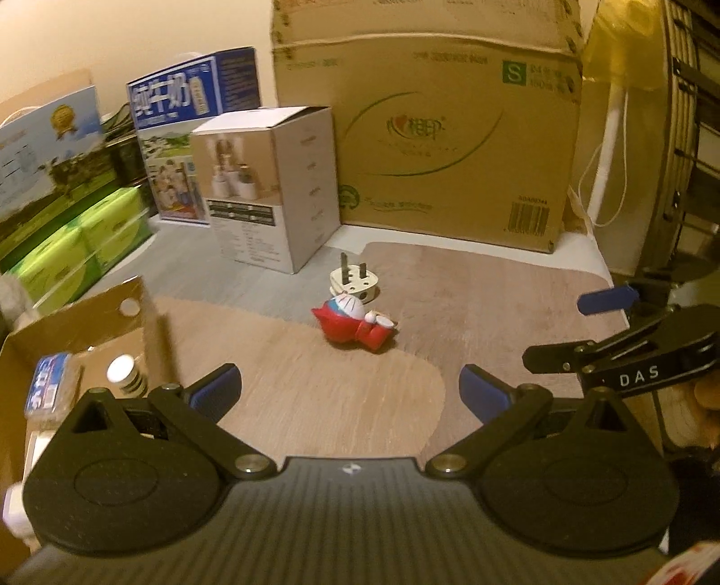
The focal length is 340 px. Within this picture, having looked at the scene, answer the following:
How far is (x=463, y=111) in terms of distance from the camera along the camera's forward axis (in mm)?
343

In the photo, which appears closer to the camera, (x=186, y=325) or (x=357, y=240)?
(x=186, y=325)

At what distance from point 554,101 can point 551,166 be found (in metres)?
0.085

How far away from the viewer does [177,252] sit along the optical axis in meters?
0.468

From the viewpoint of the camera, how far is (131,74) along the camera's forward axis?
3.467 feet

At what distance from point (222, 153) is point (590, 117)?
34.49 inches

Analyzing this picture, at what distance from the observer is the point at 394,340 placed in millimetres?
316

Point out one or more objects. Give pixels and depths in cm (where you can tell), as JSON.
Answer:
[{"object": "white wall plug", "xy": [353, 281], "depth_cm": 35.8}, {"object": "wood-pattern mat", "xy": [473, 306], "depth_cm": 34.5}, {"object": "small white-capped jar", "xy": [126, 376], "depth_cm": 24.3}, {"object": "fan stand", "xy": [608, 149], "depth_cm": 61.9}, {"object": "blue packet", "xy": [47, 389]}, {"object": "large cardboard carton", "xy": [428, 126], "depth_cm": 36.9}]

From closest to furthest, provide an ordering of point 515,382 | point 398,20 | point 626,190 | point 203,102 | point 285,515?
point 285,515 < point 515,382 < point 398,20 < point 203,102 < point 626,190

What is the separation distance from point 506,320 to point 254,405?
0.856 feet

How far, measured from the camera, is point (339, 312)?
293 mm

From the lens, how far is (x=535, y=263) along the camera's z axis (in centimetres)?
39.9

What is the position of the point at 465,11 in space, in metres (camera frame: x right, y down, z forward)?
(0.128, -0.308, 0.267)

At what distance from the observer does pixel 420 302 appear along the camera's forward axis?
357 millimetres

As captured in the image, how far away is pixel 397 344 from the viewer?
312 millimetres

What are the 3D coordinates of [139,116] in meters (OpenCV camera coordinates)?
(-0.358, -0.283, 0.431)

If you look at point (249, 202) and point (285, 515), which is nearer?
point (285, 515)

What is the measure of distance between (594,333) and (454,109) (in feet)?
0.991
